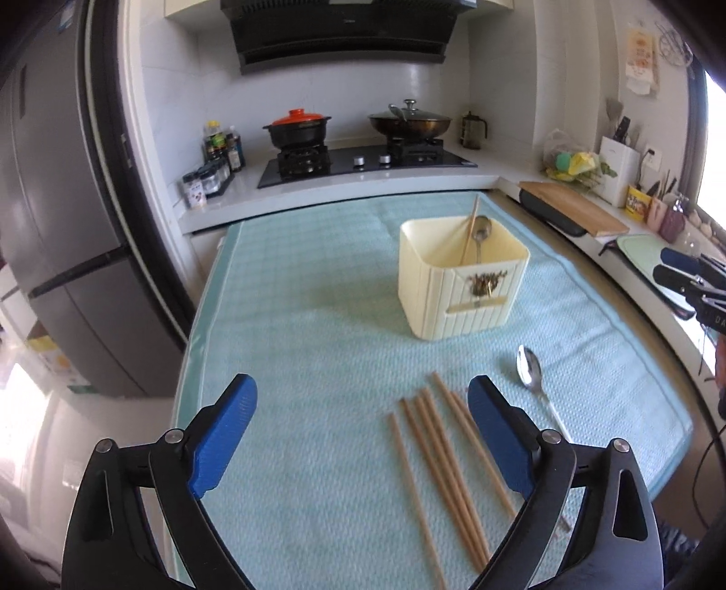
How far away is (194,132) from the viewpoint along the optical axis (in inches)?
31.05

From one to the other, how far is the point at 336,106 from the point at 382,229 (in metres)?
0.825

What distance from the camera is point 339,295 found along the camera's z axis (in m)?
0.472

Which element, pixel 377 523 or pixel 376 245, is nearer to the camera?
pixel 377 523

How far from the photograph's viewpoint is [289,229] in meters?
0.669

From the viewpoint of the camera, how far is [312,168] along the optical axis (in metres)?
0.871

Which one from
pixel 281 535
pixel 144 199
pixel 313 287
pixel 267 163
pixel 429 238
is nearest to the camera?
pixel 281 535

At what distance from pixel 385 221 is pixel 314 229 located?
17.4 centimetres

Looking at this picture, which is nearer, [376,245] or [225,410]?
[225,410]

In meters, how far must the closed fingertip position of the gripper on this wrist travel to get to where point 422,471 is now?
0.201

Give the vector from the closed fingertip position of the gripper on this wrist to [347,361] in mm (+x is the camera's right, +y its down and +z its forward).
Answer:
(-17, 47, 240)

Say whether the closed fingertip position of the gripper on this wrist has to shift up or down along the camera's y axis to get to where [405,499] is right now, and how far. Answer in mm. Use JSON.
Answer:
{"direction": "down", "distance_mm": 168}

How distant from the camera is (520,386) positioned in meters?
0.317

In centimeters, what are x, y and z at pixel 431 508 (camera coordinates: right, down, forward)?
(7.2, 21.0, 21.9)

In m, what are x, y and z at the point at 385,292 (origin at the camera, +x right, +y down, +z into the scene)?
(0.042, -0.014, 0.473)

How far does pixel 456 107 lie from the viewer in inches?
43.58

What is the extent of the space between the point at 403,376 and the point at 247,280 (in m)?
0.354

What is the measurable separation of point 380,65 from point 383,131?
438 mm

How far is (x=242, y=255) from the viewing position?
1.949 feet

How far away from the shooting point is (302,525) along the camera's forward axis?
0.692ft

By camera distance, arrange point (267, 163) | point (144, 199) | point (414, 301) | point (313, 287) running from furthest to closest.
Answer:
point (267, 163) > point (144, 199) > point (313, 287) > point (414, 301)

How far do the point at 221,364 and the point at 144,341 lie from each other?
797mm

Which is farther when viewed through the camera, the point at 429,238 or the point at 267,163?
the point at 267,163

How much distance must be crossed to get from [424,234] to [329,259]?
0.711 feet

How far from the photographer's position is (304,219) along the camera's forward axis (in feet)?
2.290

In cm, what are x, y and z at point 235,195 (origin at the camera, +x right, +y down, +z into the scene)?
(-38.2, -32.2, 75.7)

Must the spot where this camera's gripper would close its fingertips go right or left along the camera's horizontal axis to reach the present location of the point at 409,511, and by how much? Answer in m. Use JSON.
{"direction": "right", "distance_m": 0.049}
